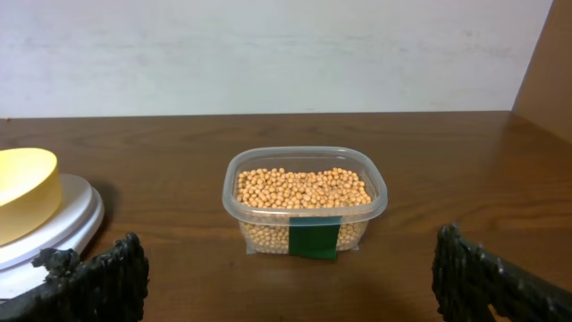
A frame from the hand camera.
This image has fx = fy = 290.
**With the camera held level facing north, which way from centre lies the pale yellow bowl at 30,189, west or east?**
West

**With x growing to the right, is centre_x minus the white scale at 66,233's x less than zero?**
No

